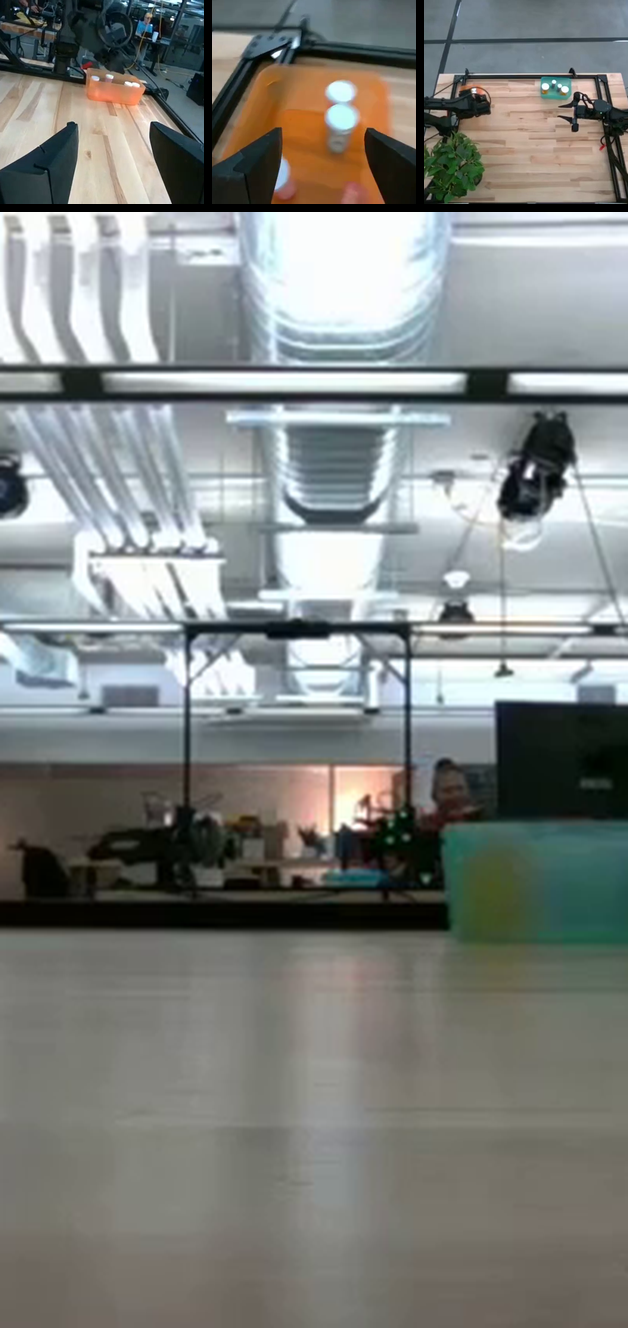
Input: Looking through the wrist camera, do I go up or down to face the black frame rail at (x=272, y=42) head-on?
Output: Up
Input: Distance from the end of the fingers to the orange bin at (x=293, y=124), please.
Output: Around 4.7 in
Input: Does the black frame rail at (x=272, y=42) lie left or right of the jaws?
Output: Left
